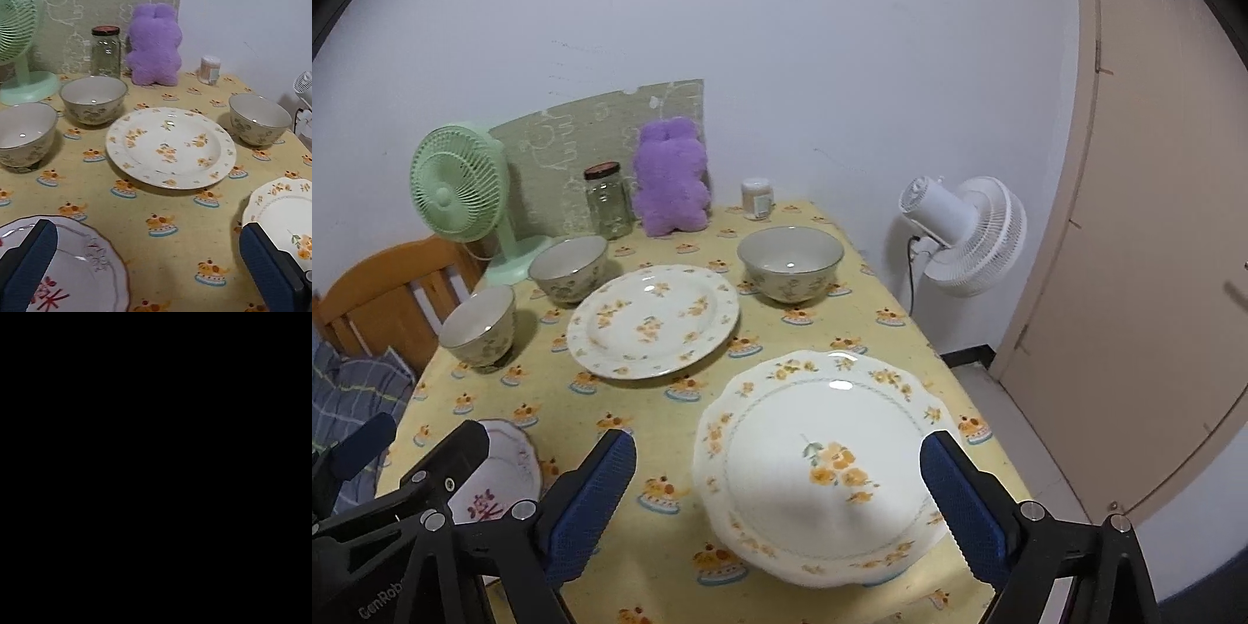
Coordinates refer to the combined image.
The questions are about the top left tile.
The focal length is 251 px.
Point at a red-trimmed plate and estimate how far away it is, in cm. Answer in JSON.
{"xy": [71, 296], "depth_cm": 21.9}
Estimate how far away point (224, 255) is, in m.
0.275
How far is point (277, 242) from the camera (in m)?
0.279
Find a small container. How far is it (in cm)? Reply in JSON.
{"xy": [210, 69], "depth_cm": 63.8}
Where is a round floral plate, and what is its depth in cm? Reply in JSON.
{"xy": [169, 146], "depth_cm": 42.6}
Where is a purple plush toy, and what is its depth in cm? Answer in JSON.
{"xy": [153, 44], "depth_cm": 57.1}
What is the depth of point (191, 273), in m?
0.255
